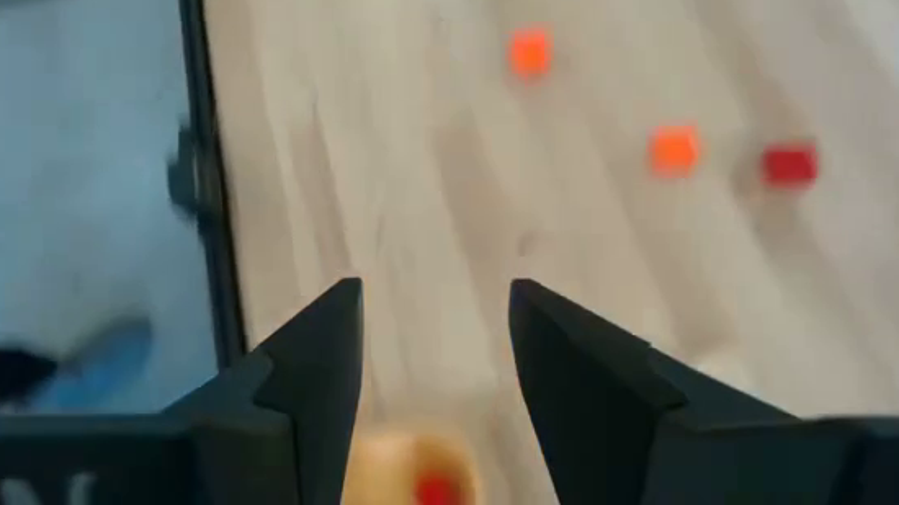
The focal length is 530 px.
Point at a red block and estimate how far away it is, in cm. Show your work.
Location: (791, 159)
Endpoints: (791, 144), (791, 187)
Span in pixels = 187 - 144 = 43 px
Real span: about 3.6 cm
Distance = focal length * real span / span in pixels = 530 * 3.6 / 43 = 44.4 cm
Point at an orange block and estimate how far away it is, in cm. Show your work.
Location: (675, 139)
Endpoints: (675, 126), (675, 175)
Span in pixels = 175 - 126 = 49 px
Real span: about 4.5 cm
Distance = focal length * real span / span in pixels = 530 * 4.5 / 49 = 48.7 cm
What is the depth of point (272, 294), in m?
0.46
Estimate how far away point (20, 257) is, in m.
1.48
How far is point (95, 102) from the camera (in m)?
1.64
